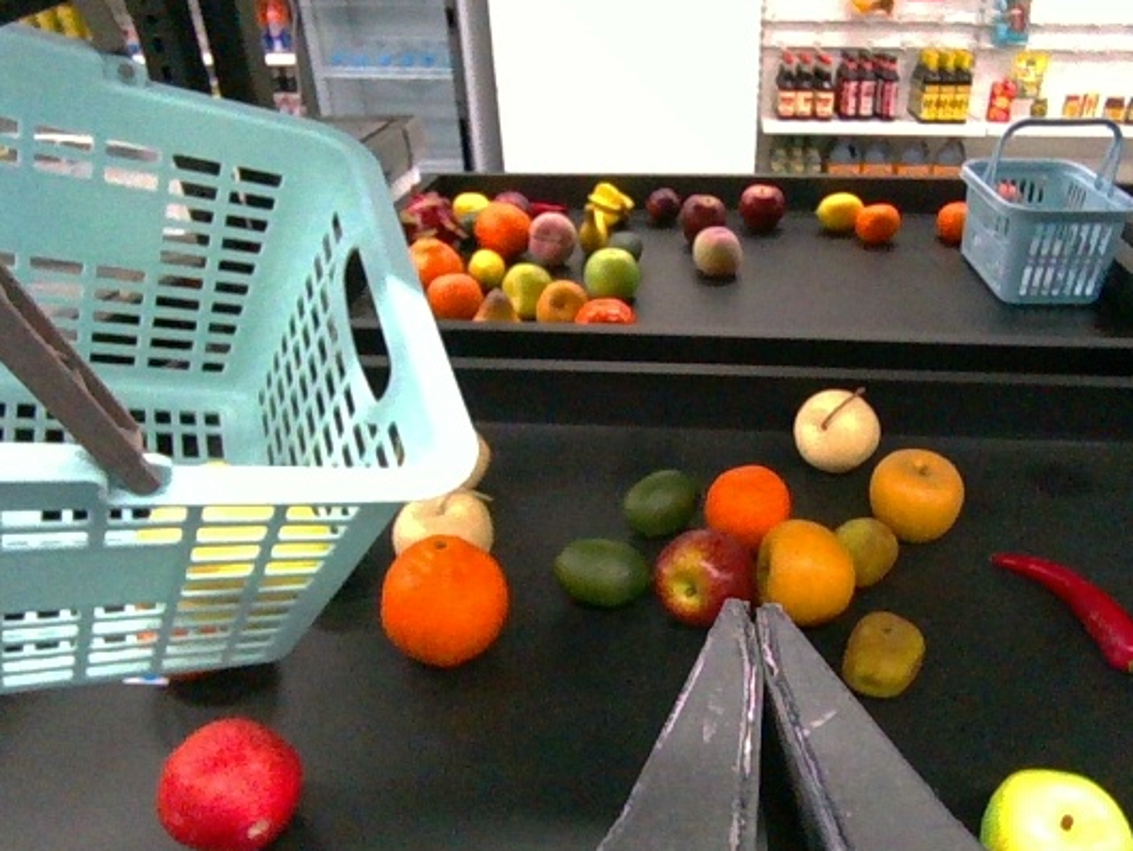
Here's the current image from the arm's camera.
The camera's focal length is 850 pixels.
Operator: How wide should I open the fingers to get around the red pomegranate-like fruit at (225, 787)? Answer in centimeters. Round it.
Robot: about 9 centimeters
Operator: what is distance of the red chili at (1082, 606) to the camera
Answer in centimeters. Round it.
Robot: about 71 centimeters
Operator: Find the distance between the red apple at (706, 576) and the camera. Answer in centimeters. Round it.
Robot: about 68 centimeters
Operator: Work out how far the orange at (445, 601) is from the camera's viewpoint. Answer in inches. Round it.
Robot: about 25 inches
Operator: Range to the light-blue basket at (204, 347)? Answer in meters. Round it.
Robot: about 0.55 meters
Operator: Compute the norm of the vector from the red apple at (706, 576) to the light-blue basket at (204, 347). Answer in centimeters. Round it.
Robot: about 39 centimeters
